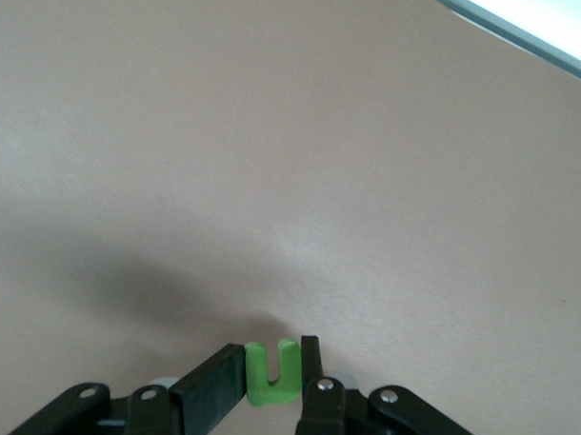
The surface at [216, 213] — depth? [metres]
Around 0.208 m
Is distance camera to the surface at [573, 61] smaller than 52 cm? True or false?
True
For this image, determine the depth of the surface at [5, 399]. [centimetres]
Around 18.0 cm
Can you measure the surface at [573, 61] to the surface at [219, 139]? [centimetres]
Around 24.5 cm
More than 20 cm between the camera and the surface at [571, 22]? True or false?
True
